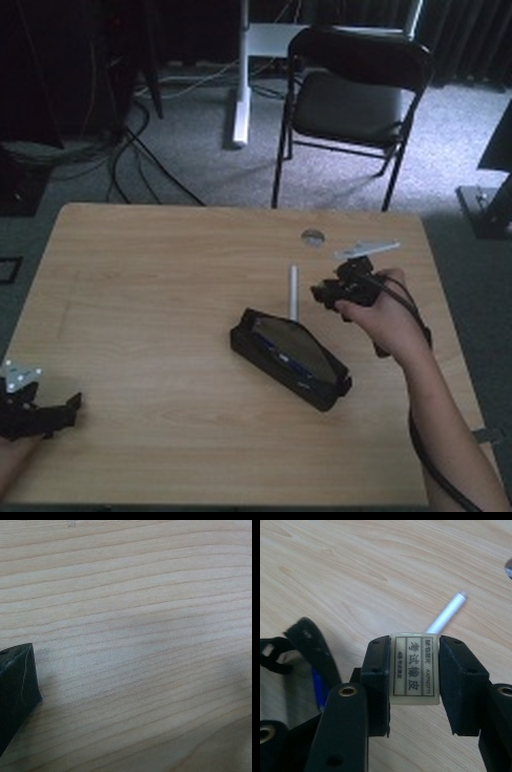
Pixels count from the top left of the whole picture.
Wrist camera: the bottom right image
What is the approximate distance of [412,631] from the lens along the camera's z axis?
0.259m

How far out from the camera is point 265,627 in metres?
0.276

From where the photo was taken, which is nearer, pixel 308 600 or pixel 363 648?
pixel 363 648

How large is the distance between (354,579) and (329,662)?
0.156 meters

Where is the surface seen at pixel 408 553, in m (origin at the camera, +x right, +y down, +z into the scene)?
(0.031, -0.127, 0.310)

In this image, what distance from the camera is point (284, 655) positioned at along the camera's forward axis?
24.4 cm

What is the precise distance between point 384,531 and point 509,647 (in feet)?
0.782

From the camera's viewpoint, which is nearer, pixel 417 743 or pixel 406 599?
pixel 417 743

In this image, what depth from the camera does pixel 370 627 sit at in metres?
0.262

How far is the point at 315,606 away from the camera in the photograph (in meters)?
0.283

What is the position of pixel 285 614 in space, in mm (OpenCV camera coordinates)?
(-123, -38, 282)

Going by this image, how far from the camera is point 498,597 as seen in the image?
0.865ft

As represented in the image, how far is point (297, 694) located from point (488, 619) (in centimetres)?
22.1

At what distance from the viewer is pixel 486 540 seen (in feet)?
1.009

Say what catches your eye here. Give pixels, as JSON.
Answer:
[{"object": "small white eraser", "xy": [413, 670]}, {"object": "blue pen", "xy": [319, 689]}]

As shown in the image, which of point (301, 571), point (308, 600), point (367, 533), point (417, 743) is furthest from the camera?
point (367, 533)

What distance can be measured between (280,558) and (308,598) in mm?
94

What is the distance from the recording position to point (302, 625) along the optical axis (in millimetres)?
199
